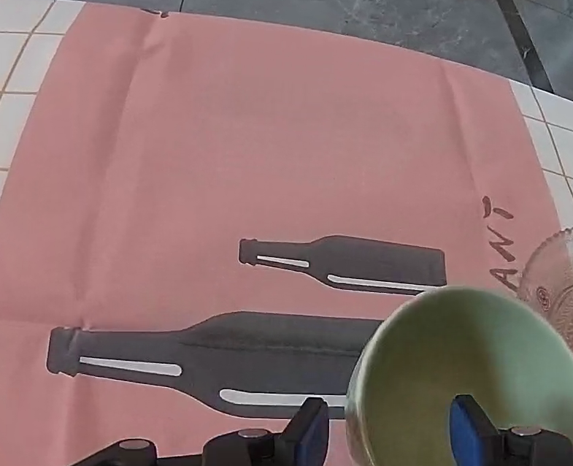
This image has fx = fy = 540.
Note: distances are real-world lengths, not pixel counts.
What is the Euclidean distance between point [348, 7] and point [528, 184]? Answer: about 32.5in
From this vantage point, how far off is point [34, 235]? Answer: about 8.5in
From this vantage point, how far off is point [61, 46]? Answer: about 10.7in
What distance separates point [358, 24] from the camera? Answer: about 38.9in
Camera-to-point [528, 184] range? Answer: about 11.7in
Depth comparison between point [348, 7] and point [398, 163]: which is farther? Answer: point [348, 7]
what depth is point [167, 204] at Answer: about 9.3in
